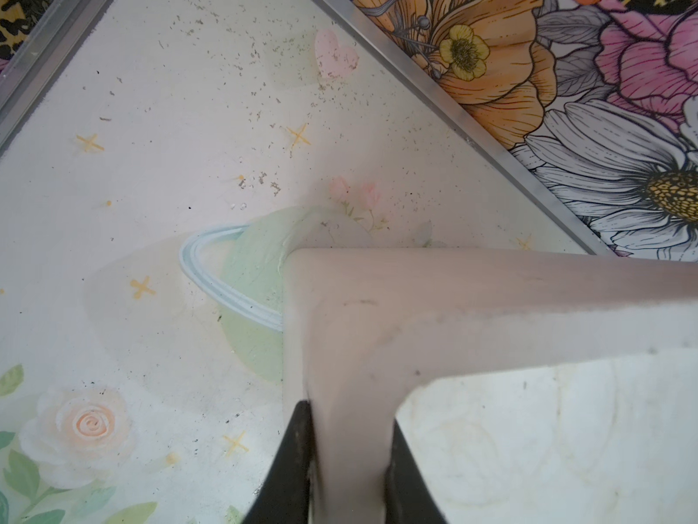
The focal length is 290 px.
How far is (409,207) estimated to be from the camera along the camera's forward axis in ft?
1.159

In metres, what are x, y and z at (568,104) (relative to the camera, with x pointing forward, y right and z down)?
(0.293, 0.223, -0.150)

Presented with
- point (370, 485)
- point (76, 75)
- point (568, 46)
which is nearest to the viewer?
point (370, 485)

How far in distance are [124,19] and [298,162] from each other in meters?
0.202

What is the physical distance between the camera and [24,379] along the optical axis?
0.277 m

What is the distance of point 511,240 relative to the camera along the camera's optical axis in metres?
0.389

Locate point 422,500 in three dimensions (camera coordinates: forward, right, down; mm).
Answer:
(65, 16, 49)

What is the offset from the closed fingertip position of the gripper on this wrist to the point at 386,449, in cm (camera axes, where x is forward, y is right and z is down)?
(-2.9, 0.8, -0.8)

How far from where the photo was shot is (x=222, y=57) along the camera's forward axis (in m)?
0.296

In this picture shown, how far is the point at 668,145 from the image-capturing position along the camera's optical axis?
0.896 feet

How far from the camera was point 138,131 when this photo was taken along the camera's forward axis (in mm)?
284

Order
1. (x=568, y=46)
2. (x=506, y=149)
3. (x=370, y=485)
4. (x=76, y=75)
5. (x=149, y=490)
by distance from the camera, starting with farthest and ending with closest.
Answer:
(x=506, y=149), (x=149, y=490), (x=76, y=75), (x=568, y=46), (x=370, y=485)

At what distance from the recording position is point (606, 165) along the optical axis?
1.081 ft

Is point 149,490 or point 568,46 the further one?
point 149,490

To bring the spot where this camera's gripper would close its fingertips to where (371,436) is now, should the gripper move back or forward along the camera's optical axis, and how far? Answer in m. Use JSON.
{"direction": "back", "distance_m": 0.029}

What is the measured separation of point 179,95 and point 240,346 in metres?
0.248

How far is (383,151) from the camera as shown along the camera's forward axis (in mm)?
342

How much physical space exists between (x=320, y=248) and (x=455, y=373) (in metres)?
0.267

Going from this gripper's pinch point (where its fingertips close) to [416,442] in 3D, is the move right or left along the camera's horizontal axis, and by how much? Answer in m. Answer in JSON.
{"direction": "right", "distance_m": 0.038}

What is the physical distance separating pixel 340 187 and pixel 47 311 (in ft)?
1.002

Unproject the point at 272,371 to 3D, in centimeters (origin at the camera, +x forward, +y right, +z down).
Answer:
(32.8, -8.5, 11.3)

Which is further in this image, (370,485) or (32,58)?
(32,58)

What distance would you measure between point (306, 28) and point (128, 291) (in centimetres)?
31.7

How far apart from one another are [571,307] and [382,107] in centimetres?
32.0

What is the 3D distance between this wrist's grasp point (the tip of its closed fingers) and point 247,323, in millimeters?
248

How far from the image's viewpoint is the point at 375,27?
0.333m
